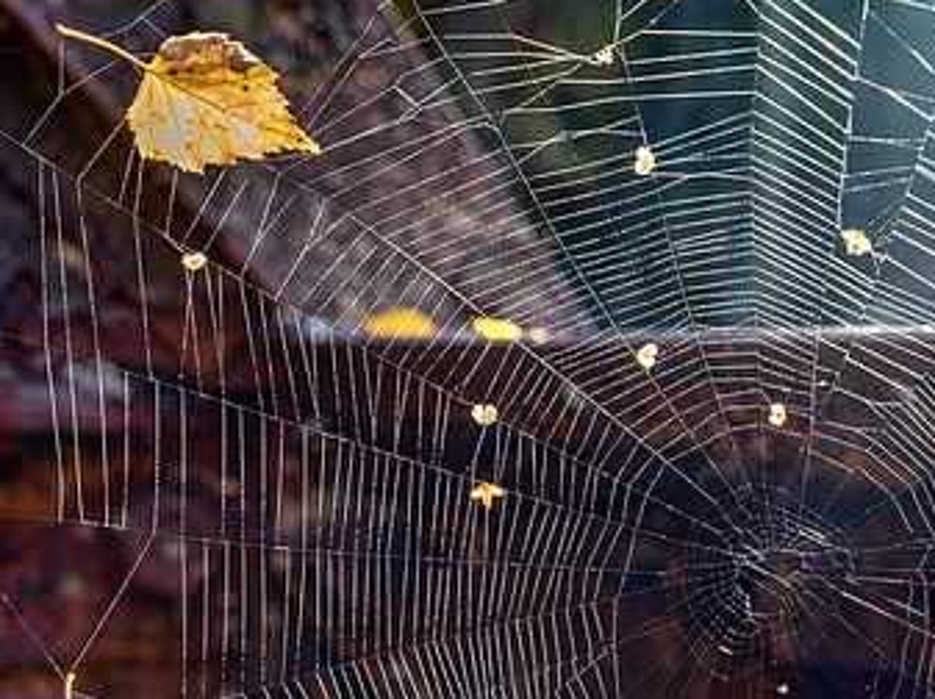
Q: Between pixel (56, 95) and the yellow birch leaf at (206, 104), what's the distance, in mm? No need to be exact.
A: 39 mm
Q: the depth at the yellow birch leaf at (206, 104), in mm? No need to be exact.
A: 338 mm
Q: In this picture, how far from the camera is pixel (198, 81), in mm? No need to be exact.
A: 336 mm
